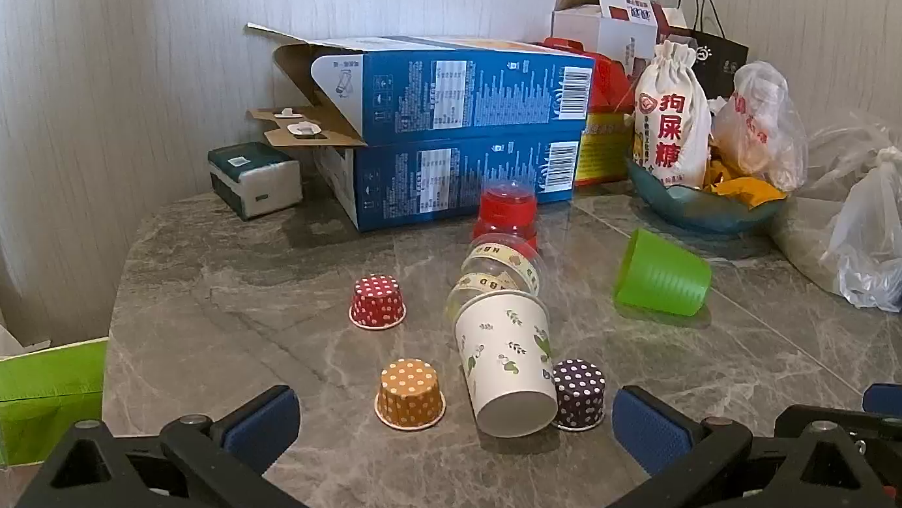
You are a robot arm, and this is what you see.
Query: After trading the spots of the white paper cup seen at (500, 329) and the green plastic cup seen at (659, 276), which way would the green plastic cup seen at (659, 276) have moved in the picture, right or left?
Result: left
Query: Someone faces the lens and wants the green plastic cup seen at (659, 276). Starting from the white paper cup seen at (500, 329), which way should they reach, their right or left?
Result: left
